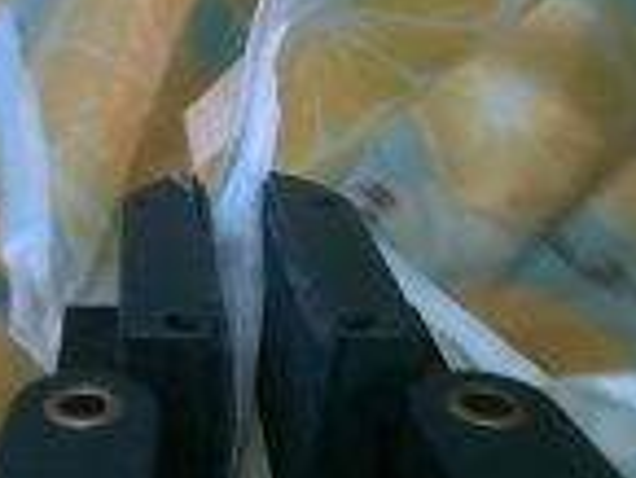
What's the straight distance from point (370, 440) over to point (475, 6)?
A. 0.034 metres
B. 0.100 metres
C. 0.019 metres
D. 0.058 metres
B. 0.100 metres
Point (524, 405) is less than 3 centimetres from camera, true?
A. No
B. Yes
A. No
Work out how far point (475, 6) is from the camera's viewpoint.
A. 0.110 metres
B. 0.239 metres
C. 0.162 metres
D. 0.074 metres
C. 0.162 metres
